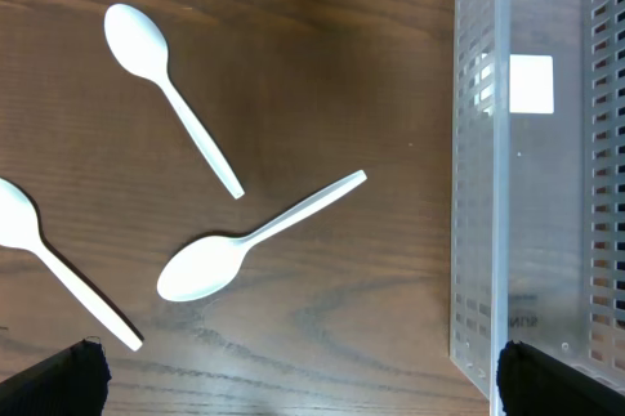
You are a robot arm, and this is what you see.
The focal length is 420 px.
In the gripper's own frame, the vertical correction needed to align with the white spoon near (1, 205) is 2 inches down.
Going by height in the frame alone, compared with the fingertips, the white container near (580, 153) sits higher.
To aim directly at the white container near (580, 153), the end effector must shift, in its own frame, down.
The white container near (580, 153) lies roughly 13 inches from the fingertips.
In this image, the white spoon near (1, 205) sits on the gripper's left.
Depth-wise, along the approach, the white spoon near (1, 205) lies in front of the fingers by 8 inches.
